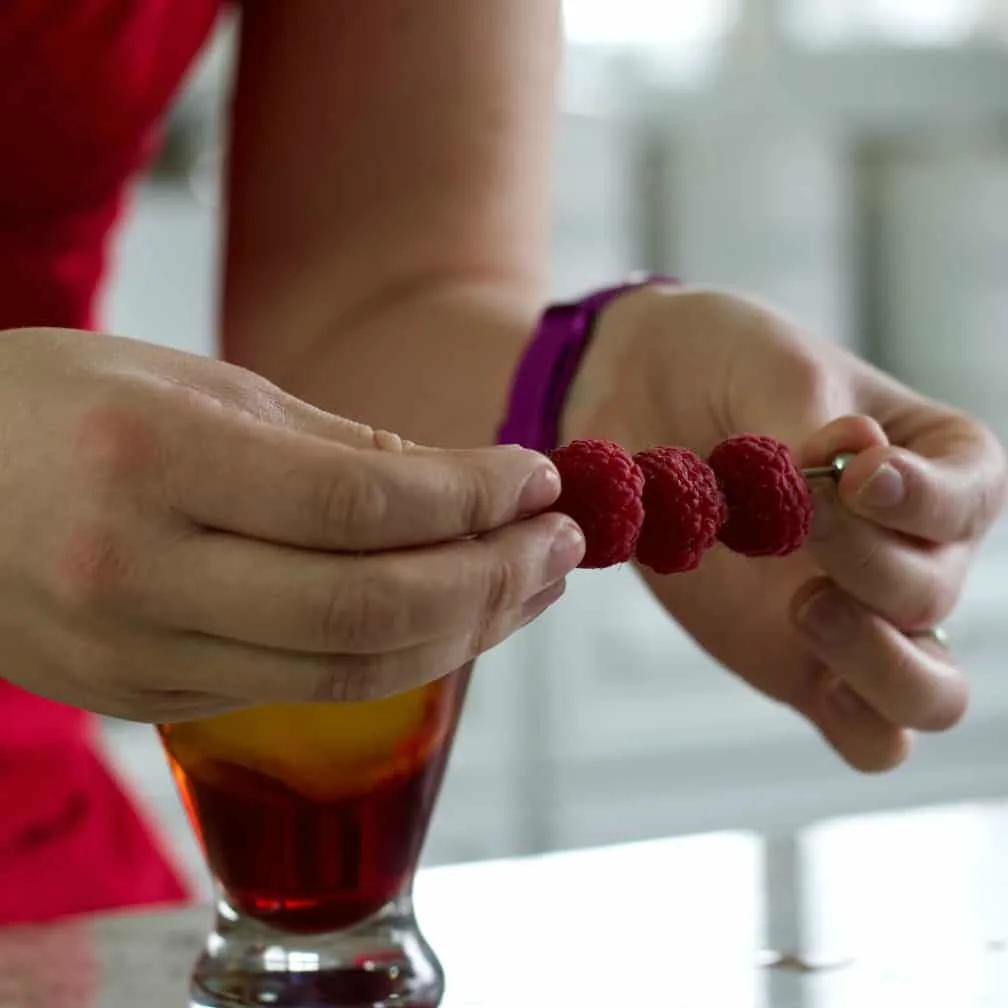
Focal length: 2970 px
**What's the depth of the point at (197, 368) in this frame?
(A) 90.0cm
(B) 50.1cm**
(B) 50.1cm

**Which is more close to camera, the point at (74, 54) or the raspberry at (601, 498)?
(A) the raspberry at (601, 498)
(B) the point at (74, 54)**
(A) the raspberry at (601, 498)

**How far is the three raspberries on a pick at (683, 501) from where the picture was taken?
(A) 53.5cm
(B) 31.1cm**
(A) 53.5cm

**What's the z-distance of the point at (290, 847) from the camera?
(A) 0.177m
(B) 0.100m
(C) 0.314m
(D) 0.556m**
(D) 0.556m

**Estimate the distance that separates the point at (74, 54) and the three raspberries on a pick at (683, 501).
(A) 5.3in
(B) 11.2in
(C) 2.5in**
(B) 11.2in

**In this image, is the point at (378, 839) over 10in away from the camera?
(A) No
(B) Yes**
(B) Yes

